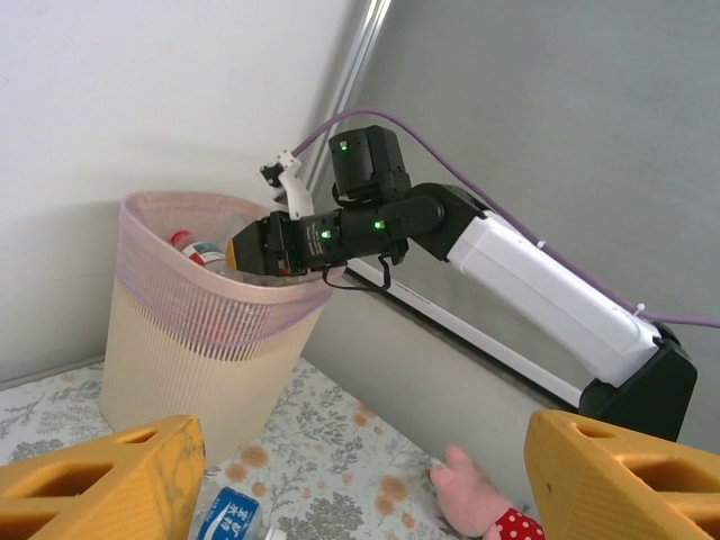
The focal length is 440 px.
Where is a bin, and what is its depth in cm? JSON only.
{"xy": [192, 339], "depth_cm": 46.0}
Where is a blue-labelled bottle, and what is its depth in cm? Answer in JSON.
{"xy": [231, 516], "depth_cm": 47.3}
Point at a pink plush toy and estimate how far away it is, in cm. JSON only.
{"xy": [484, 500], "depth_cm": 62.5}
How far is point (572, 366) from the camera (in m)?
0.748
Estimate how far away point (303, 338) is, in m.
0.568
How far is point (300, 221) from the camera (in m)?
0.473
